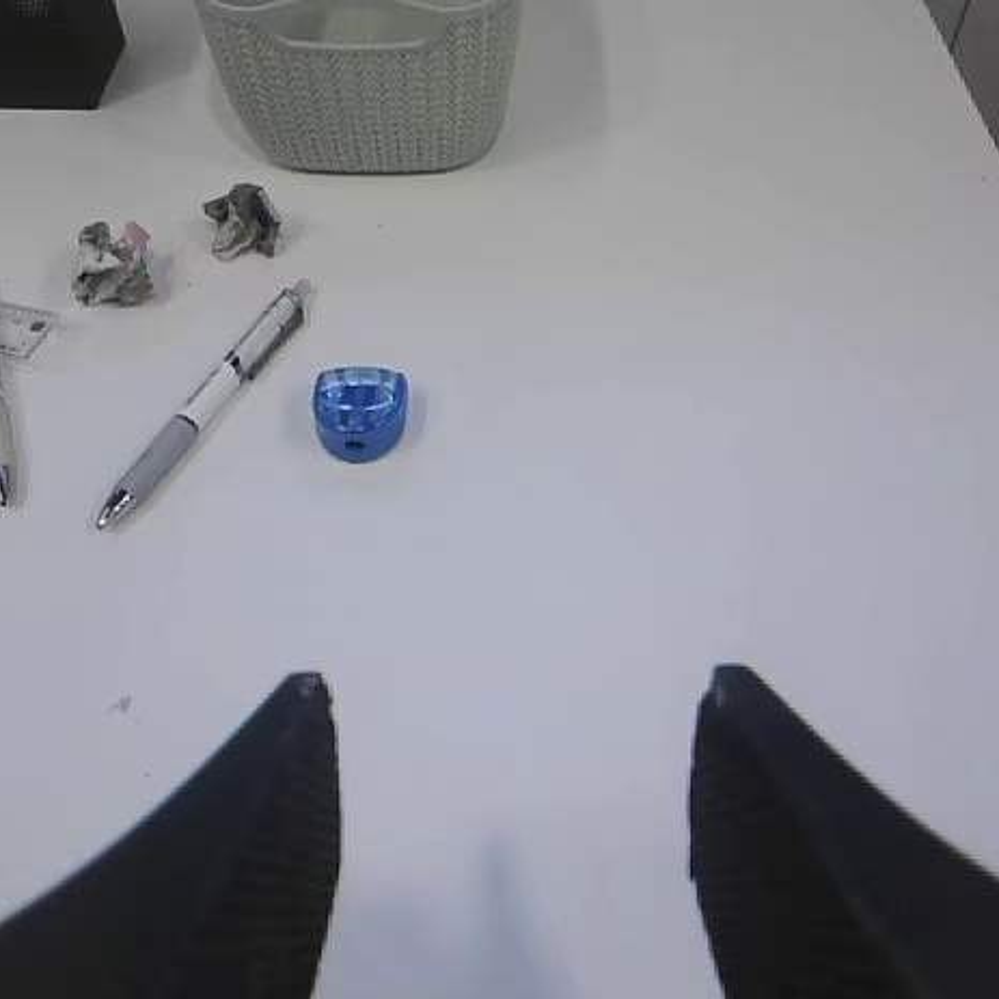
- the blue sharpener seen at (x=359, y=413) distance to camera: 41.5 centimetres
- estimated width of the blue sharpener seen at (x=359, y=413): 3.6 centimetres
